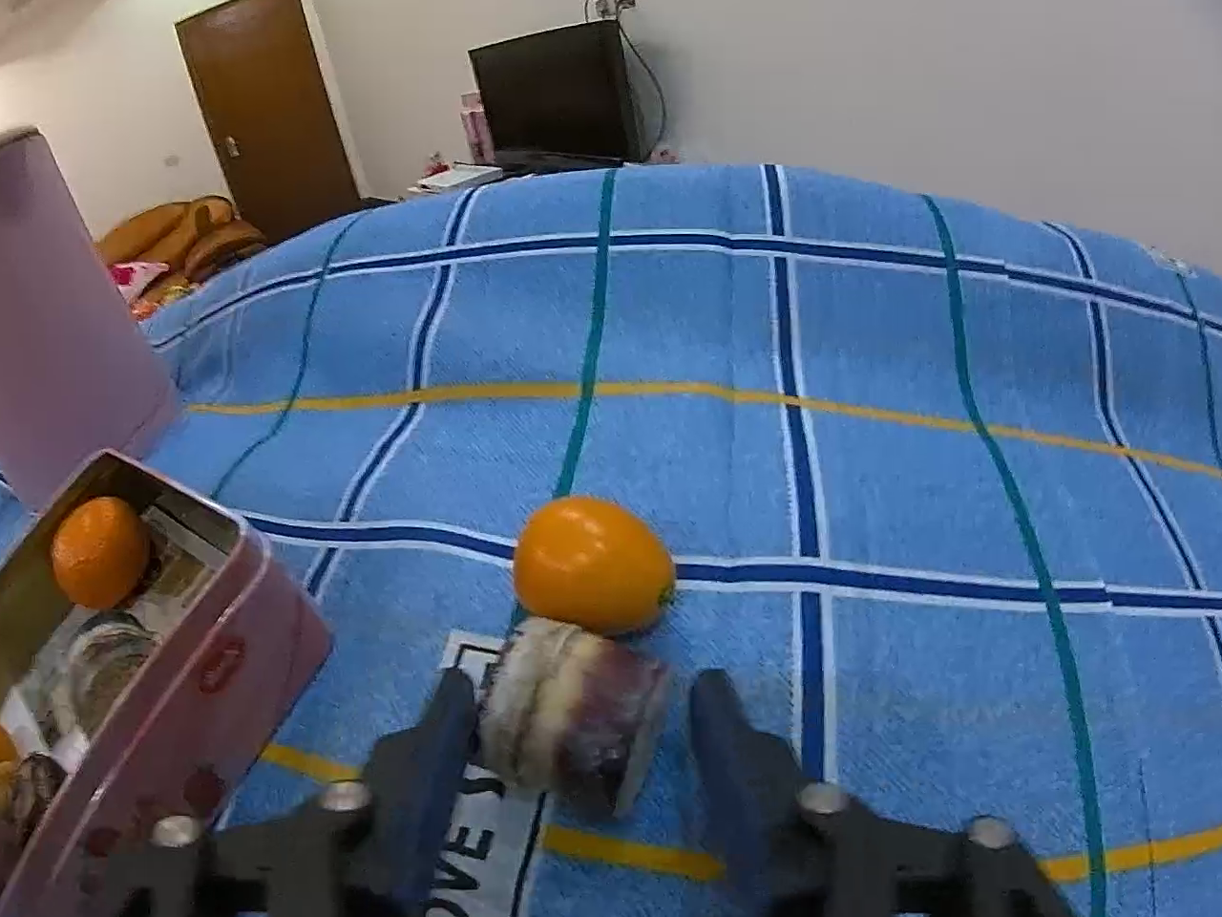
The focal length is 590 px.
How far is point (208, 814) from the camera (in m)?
0.126
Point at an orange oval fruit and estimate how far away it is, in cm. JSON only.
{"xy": [590, 567], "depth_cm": 13.6}
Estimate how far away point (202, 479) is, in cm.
23.6
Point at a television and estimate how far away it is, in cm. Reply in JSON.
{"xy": [553, 89], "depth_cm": 139.8}
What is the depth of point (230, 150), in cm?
277.3
